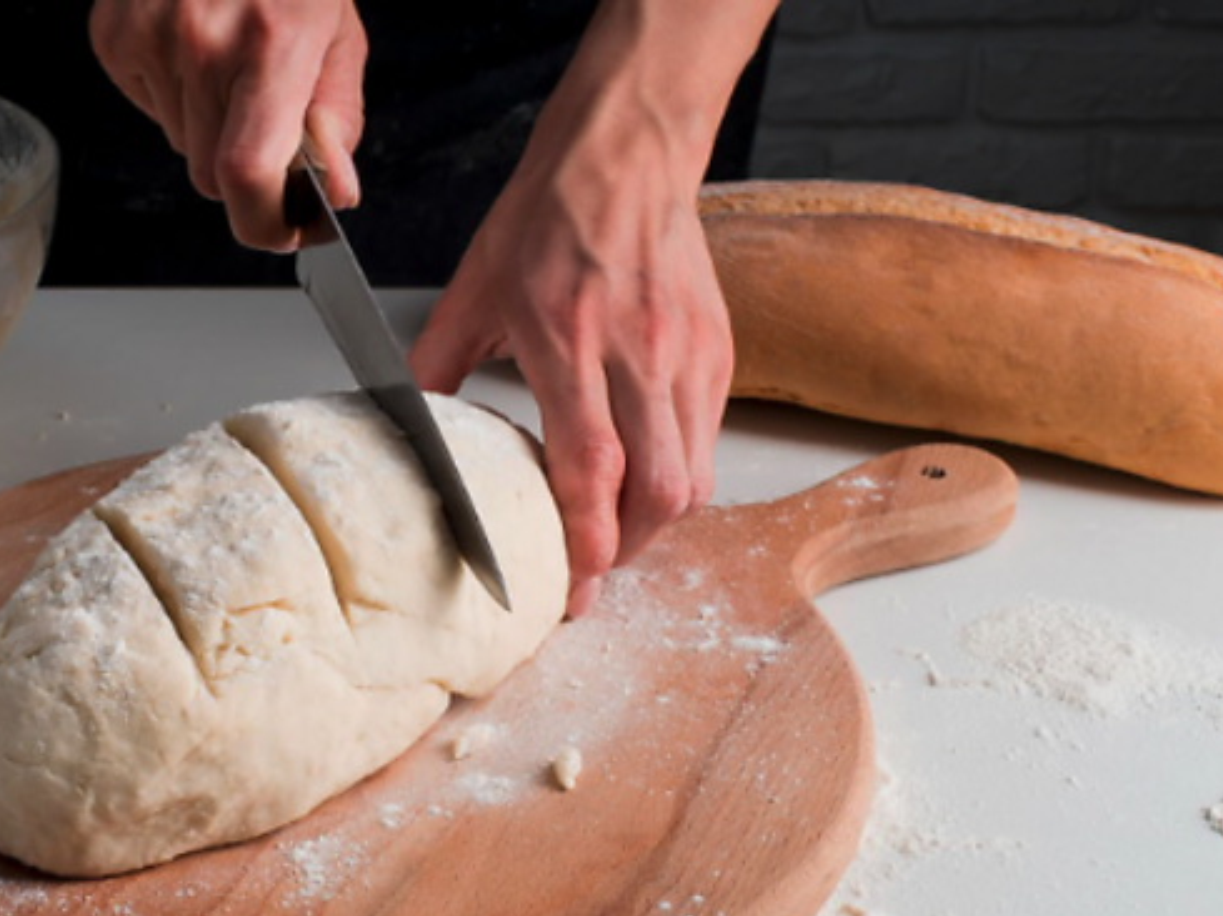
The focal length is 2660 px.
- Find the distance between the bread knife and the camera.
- 0.944 m
